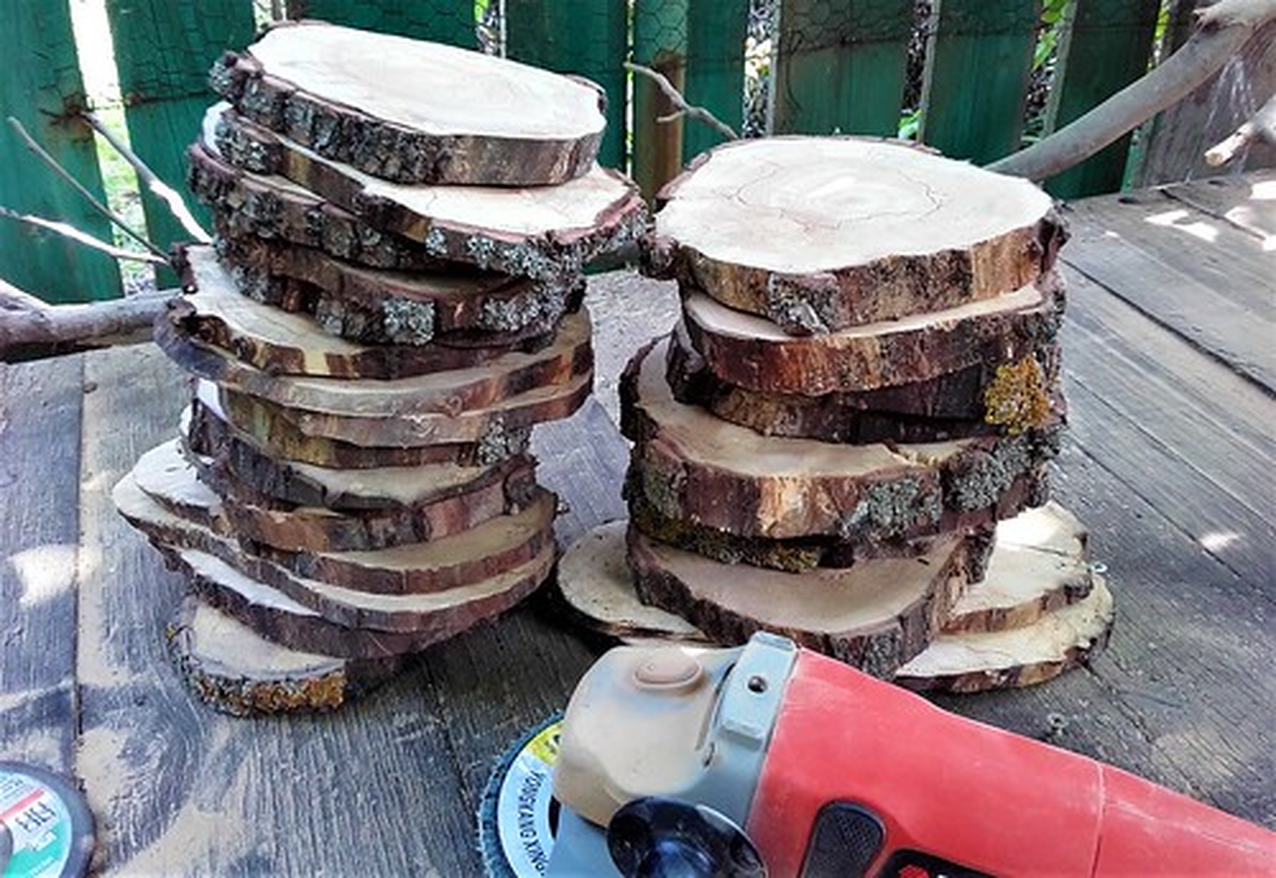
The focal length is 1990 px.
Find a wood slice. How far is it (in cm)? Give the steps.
Position in the image: (338, 598)
Opposite edges: (118, 506), (506, 608)
Apparent size = sqrt((506 - 118)^2 + (608 - 506)^2) = 401 px
Real size ≈ 18.8 cm
Distance = focal length * real size / apparent size = 1990 * 18.8 / 401 = 93.3 cm
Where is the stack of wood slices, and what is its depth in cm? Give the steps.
Position in the image: (371, 356)
Opposite edges: (284, 708), (447, 49)
Apparent size = sqrt((447 - 284)^2 + (708 - 49)^2) = 679 px
Real size ≈ 31.0 cm
Distance = focal length * real size / apparent size = 1990 * 31.0 / 679 = 90.9 cm
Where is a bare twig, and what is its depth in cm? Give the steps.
Position in the image: (154, 182)
Opposite edges: (88, 113), (210, 241)
Apparent size = sqrt((210 - 88)^2 + (241 - 113)^2) = 177 px
Real size ≈ 11.0 cm
Distance = focal length * real size / apparent size = 1990 * 11.0 / 177 = 123.7 cm
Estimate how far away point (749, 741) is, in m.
0.731
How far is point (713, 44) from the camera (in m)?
1.448
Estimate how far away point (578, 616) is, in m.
0.983
